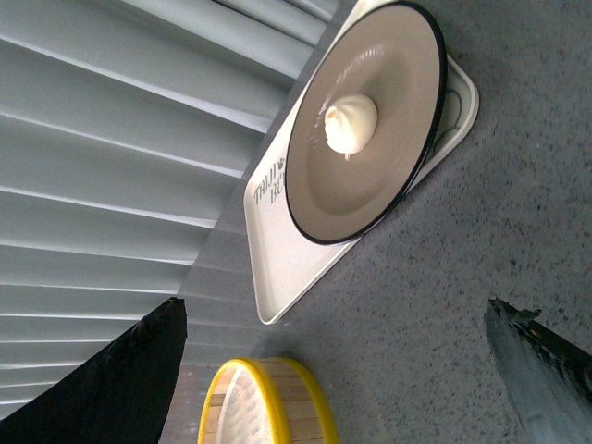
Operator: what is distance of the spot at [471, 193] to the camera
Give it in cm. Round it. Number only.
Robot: 27
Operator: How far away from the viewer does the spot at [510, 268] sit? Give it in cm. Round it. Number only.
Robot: 23
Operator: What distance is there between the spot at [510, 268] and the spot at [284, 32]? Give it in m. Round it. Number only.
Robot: 0.45
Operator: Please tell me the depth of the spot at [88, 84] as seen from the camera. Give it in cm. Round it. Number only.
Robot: 56
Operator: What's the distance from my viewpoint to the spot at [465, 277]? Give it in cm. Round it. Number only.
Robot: 26
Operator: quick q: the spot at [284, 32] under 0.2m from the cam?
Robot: No
